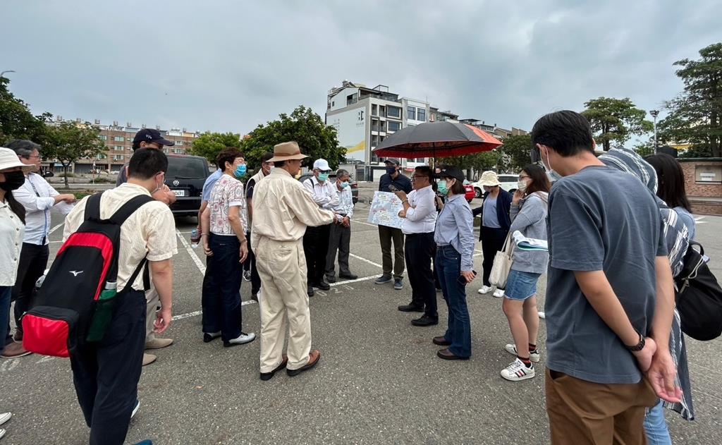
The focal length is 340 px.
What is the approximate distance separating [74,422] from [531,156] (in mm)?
3353

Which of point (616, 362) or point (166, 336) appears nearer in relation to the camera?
point (616, 362)

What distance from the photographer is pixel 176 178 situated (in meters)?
10.1

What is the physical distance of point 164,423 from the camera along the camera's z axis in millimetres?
2311

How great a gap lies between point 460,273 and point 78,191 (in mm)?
26426

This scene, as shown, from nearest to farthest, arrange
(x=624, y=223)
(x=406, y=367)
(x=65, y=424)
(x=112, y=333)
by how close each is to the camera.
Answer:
(x=624, y=223)
(x=112, y=333)
(x=65, y=424)
(x=406, y=367)

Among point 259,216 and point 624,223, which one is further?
point 259,216

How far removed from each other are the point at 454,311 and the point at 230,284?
219 cm

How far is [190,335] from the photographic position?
3625 millimetres

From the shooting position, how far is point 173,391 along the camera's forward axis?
8.77ft

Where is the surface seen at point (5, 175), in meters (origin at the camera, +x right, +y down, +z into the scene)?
(-2.81, -0.37, 2.69)

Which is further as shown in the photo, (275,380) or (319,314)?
(319,314)

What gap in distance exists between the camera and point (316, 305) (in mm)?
4543

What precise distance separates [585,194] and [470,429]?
1.79 metres

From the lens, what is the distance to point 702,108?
32.7 meters

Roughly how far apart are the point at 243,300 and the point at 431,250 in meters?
2.68

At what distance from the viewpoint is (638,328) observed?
4.30 ft

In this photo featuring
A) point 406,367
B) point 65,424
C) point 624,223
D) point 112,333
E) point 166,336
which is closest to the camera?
point 624,223

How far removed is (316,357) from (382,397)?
75 centimetres

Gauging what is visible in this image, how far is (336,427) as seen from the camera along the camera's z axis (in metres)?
2.28

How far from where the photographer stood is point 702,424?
2.31 meters

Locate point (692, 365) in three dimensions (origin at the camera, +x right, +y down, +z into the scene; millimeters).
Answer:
(3008, 1301, 3084)

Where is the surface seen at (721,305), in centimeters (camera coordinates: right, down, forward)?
(171, 39, 161)
